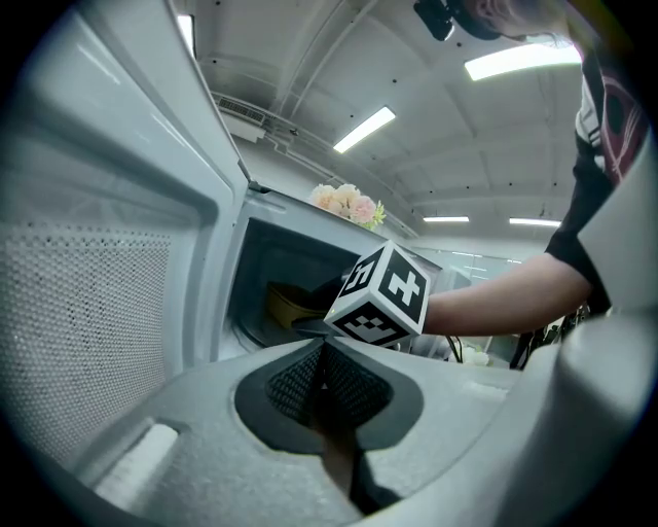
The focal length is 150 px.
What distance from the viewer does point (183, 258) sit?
0.079 m

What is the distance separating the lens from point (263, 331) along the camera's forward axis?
251 millimetres

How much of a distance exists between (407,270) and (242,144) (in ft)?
12.750

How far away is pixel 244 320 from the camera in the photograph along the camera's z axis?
0.845 ft

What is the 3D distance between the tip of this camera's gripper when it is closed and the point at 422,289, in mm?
89

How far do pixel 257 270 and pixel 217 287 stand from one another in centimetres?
28.8

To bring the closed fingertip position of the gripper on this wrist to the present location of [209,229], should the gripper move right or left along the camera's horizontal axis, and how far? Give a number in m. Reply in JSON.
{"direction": "left", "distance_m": 0.089}

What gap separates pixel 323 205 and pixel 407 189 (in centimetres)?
490.4

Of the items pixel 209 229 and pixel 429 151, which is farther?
pixel 429 151

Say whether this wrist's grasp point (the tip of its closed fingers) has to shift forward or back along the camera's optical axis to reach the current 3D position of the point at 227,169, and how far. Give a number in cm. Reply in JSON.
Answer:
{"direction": "back", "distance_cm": 2.9}

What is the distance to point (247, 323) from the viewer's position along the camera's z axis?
0.830ft

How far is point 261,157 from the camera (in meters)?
2.780

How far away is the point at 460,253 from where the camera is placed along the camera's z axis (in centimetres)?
382.4

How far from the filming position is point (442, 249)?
4264 millimetres

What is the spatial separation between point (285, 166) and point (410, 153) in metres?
2.750

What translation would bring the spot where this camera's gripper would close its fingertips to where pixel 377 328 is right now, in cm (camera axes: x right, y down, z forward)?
(3.6, 0.5, 1.5)

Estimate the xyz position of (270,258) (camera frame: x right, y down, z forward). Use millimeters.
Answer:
(-154, -8, 413)

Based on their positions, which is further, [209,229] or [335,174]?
[335,174]

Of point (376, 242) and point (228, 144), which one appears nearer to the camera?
point (228, 144)

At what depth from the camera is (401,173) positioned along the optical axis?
3.454 m

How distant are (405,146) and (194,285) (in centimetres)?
388.0

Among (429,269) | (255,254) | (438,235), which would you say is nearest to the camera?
(429,269)

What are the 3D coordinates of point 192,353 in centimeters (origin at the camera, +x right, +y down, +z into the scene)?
(-11.1, 7.6, 9.4)

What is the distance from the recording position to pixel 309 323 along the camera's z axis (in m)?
0.217

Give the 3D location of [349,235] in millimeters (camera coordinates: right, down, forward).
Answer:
(26, -32, 185)

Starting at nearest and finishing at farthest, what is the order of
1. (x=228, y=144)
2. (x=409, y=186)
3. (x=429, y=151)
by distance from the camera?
(x=228, y=144)
(x=429, y=151)
(x=409, y=186)

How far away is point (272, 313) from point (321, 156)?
3.652 meters
